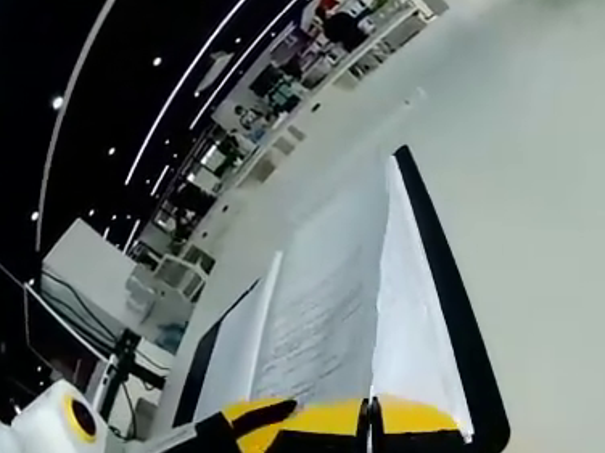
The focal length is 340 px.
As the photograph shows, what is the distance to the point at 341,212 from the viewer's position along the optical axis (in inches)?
14.23

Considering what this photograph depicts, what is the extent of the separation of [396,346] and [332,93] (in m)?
2.37

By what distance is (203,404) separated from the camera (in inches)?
14.75

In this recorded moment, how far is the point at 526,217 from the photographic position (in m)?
0.15

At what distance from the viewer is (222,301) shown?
614mm

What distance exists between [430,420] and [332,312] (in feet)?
0.54

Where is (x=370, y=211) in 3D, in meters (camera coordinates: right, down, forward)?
(0.062, -0.014, 0.306)

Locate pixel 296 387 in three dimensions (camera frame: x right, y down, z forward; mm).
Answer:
(-7, 111, 216)

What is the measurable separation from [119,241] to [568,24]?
243.89 inches

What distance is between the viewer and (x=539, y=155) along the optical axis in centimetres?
17.1

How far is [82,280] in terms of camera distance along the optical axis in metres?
3.79

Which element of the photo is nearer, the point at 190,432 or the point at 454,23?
the point at 190,432

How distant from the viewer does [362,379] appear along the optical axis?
0.561 ft

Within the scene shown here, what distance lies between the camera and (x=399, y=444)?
70 millimetres

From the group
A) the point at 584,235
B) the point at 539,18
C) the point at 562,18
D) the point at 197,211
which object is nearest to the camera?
the point at 584,235

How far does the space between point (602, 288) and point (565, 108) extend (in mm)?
145

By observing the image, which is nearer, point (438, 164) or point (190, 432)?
point (190, 432)

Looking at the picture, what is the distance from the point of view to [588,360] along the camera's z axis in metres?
0.08

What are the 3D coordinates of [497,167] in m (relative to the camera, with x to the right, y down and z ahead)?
(0.130, -0.042, 0.200)

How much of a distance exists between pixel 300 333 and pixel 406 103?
0.37 m

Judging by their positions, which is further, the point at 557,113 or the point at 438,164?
the point at 438,164

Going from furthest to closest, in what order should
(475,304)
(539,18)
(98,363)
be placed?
(98,363), (539,18), (475,304)

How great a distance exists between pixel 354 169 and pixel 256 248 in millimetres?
282
